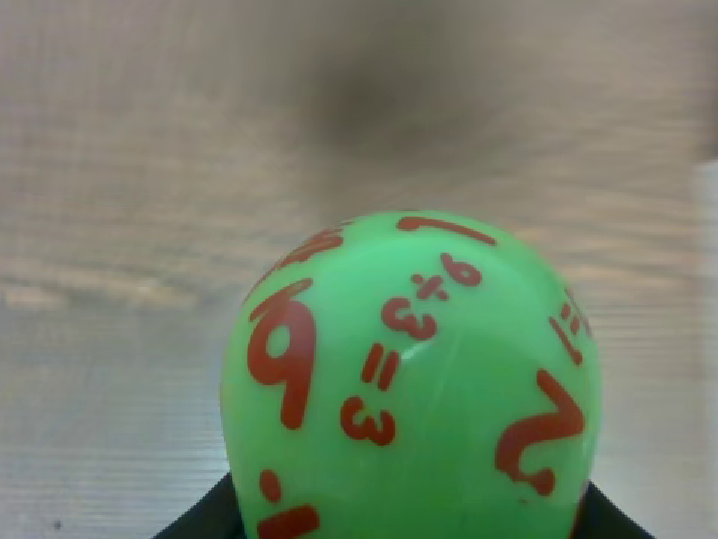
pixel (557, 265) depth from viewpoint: 0.234 m
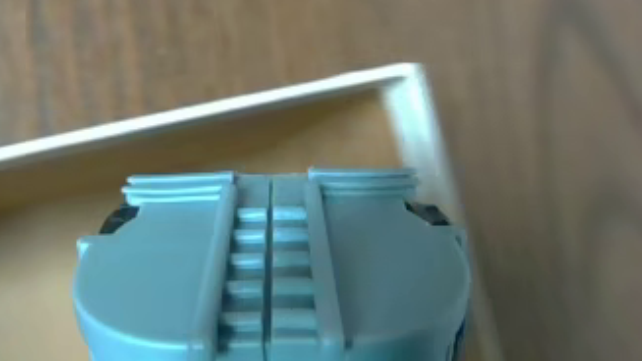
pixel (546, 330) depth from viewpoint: 0.285 m
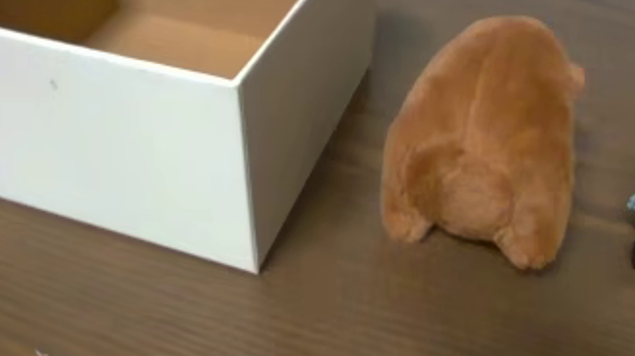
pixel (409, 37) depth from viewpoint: 0.434 m
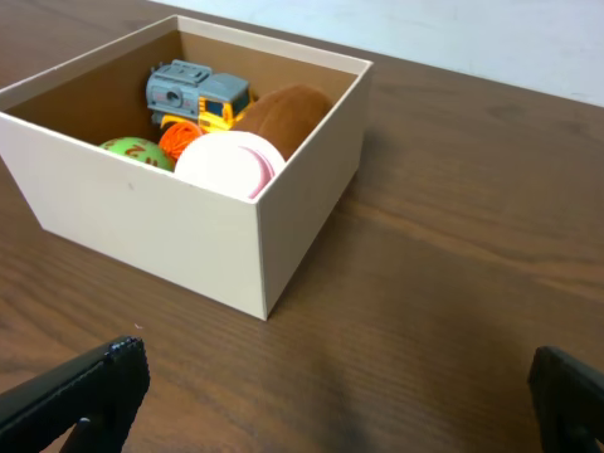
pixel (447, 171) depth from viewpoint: 0.389 m
